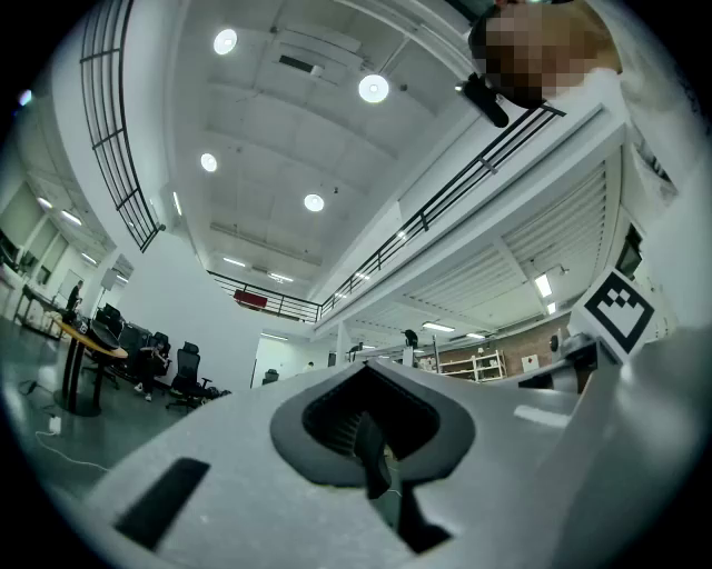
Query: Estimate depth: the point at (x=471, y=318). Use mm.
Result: 4079
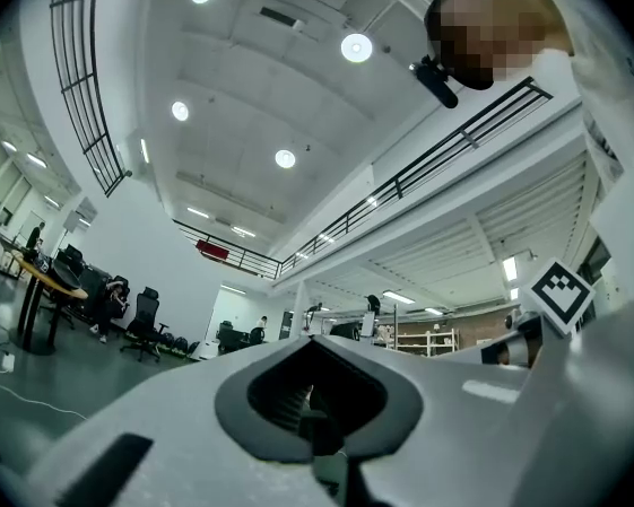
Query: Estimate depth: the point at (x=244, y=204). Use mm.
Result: 6351
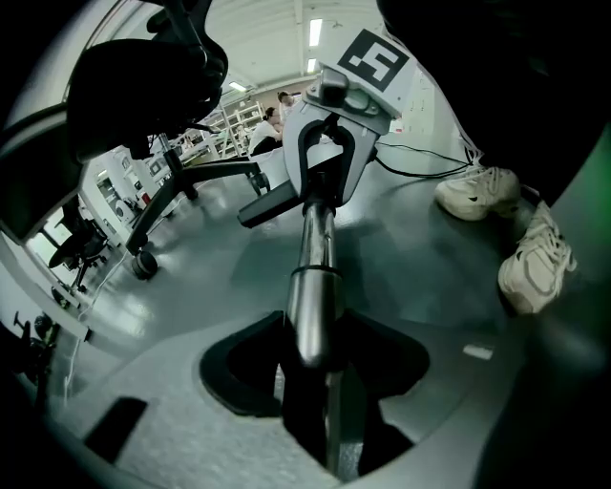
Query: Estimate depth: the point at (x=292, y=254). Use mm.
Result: 200
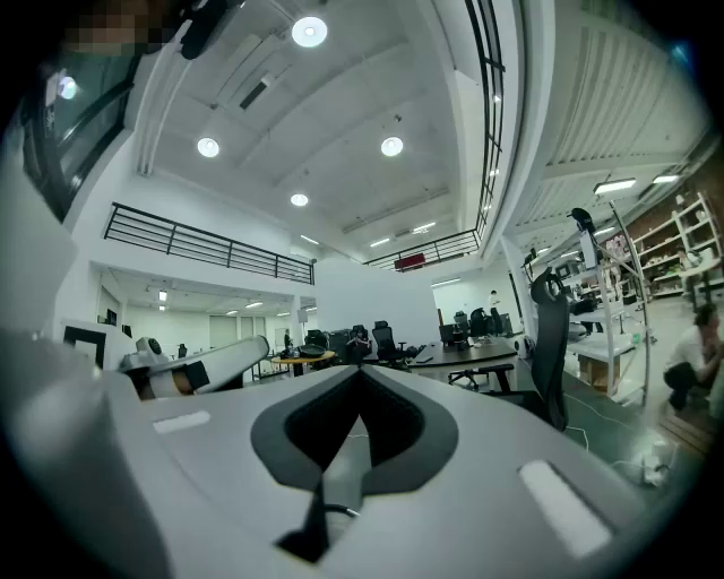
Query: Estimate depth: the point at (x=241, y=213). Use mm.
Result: 4428
